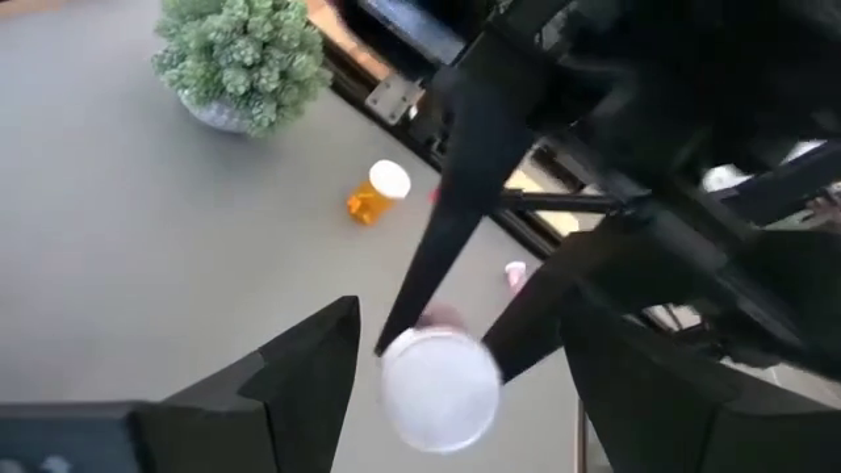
**Before approaching the small green plant, how far must I move horizontally and vertically to be lined up?
1) 6.1 inches left, then 3.0 inches up 2) 6.1 inches right, then 3.0 inches up 3) 6.1 inches left, then 3.0 inches down 4) 6.1 inches right, then 3.0 inches down**
1

**The small green plant — how far ahead of the fingertips along the approach axis?
1) 22.1 inches 2) 47.1 inches 3) 10.4 inches**
3

**Range to the white cap seen at (442, 381)?
1) 3.6 inches 2) 21.8 inches 3) 12.0 inches 4) 6.6 inches**
1

**Vertically, in the gripper's view, how far is the white cap seen at (442, 381) from the jaws' center line?**
0.2 inches down

